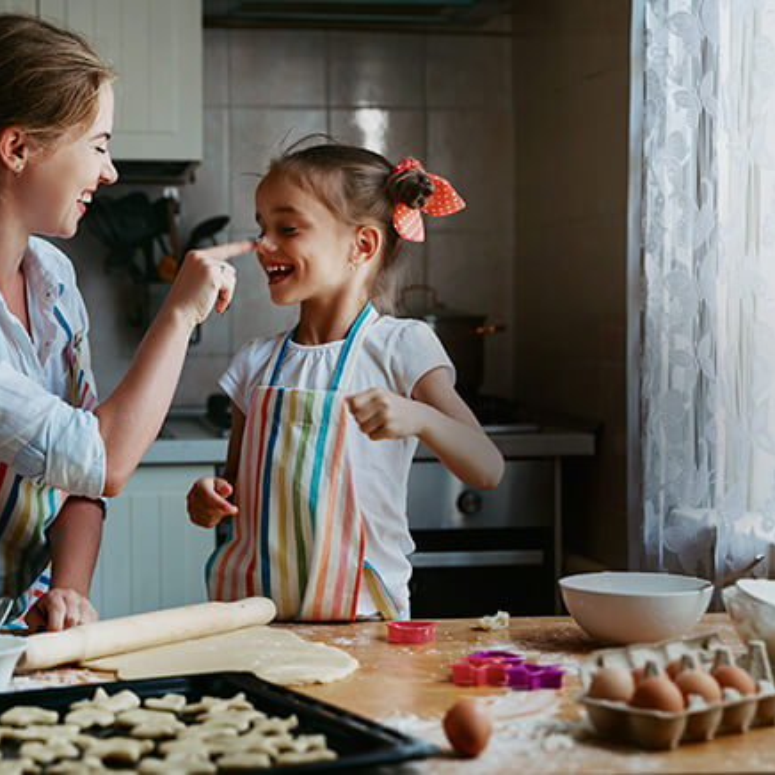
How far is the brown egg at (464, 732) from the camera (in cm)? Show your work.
Edge pixels: (468, 698), (468, 759)
Real size ≈ 4.3 cm
Apparent size = 759 - 698 = 61 px
Focal length ≈ 1230 px
Depth = focal length × real size / apparent size = 1230 × 4.3 / 61 = 86.7 cm
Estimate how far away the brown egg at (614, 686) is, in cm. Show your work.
Edge pixels: (588, 684), (635, 684)
Real size ≈ 3.5 cm
Apparent size = 635 - 588 = 47 px
Depth = focal length × real size / apparent size = 1230 × 3.5 / 47 = 91.6 cm
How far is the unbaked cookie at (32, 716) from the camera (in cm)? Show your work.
Edge pixels: (0, 716), (59, 716)
Real size ≈ 4.5 cm
Apparent size = 59 - 0 = 59 px
Depth = focal length × real size / apparent size = 1230 × 4.5 / 59 = 93.8 cm
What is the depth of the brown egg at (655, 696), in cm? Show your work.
Edge pixels: (631, 697), (685, 704)
Real size ≈ 3.9 cm
Apparent size = √((685 - 631)² + (704 - 697)²) = 54 px
Depth = focal length × real size / apparent size = 1230 × 3.9 / 54 = 88.8 cm
